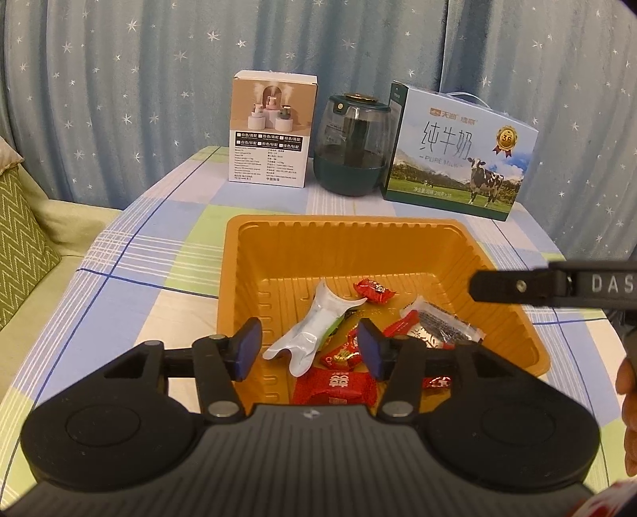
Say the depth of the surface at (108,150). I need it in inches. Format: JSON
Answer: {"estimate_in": 28.6}
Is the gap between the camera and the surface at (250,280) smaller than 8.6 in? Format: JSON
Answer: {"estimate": false}
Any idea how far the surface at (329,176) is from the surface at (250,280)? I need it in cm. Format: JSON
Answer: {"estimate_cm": 26.6}
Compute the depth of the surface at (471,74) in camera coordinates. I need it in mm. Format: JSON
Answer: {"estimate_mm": 520}
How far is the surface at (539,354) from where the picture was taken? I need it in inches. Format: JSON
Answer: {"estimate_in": 7.6}
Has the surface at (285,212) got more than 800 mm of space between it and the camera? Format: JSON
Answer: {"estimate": false}
